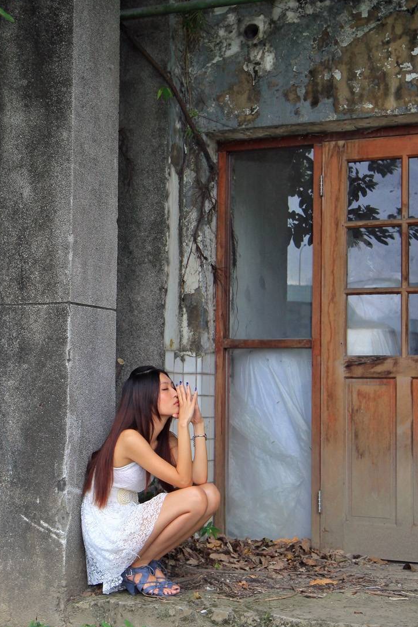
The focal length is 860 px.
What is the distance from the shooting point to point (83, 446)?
14.8ft

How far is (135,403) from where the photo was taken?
451 cm

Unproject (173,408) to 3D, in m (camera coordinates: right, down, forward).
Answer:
(-0.19, 0.50, 4.56)

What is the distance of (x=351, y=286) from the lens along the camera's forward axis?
216 inches

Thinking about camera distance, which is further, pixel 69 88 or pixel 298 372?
pixel 298 372

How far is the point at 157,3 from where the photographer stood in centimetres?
548

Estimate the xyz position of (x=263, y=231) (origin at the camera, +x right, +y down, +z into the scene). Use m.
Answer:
(0.37, -0.56, 5.82)

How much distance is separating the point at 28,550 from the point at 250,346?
6.66 feet

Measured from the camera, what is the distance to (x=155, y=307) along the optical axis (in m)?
5.31

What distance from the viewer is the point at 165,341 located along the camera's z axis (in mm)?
5289

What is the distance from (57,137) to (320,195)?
1.82m

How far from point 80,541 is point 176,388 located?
94cm

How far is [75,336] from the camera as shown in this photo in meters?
4.46

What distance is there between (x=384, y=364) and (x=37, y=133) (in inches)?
97.6

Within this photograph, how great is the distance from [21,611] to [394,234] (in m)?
3.10

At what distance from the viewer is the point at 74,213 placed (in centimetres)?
450

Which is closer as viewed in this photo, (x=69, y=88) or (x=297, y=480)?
(x=69, y=88)

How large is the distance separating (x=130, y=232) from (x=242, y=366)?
1.20 metres

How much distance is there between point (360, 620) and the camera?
13.0 feet

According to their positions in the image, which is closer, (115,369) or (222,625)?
(222,625)

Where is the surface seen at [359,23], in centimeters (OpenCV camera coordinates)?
(92, -178, 527)
